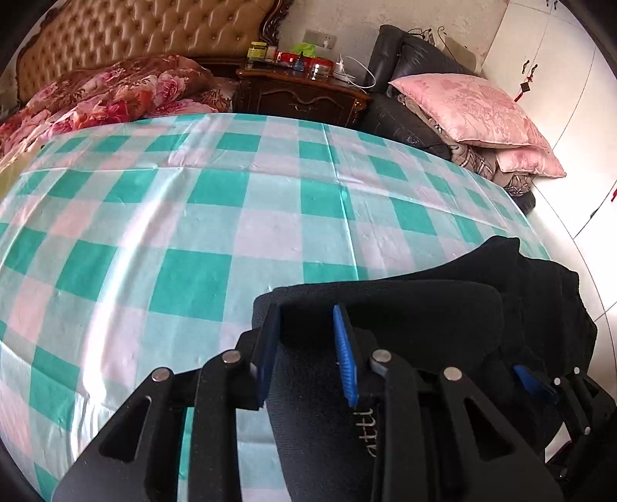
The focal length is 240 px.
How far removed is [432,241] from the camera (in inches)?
10.03

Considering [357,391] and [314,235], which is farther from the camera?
[314,235]

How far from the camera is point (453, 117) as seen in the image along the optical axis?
57.5 centimetres

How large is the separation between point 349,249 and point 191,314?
145mm

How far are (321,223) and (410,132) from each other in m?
0.622

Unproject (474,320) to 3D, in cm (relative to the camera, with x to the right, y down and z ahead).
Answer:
(11.7, 4.7, 13.3)

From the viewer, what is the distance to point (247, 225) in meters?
0.206

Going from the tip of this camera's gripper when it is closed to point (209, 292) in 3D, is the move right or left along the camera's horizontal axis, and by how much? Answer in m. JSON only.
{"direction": "left", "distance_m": 0.071}

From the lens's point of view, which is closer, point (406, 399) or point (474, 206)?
point (406, 399)

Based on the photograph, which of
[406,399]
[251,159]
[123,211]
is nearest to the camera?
[406,399]

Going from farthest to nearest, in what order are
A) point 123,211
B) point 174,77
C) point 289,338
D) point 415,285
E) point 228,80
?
1. point 228,80
2. point 174,77
3. point 123,211
4. point 415,285
5. point 289,338

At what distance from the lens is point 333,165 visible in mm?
305

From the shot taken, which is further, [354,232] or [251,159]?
[251,159]

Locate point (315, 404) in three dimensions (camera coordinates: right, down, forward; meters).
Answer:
(0.003, 0.070, 0.096)

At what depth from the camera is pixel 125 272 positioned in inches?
5.90

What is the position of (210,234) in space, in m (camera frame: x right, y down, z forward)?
(-0.083, -0.016, 0.191)

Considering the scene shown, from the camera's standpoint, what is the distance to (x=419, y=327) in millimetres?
126

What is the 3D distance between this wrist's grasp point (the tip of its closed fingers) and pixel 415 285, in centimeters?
6.8

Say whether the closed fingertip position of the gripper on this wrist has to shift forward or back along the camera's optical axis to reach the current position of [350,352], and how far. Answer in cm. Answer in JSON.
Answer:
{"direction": "back", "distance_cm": 5.0}

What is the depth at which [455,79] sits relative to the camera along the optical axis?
636mm

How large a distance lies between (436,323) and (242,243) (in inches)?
6.22

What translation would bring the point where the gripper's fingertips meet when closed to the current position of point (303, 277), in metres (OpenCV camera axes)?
(-0.003, -0.017, 0.056)

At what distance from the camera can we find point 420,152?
1.454ft

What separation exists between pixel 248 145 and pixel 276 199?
0.402 feet

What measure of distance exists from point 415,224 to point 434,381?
0.761 ft

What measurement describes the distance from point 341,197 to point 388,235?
6.8 centimetres

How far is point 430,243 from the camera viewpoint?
0.825 feet
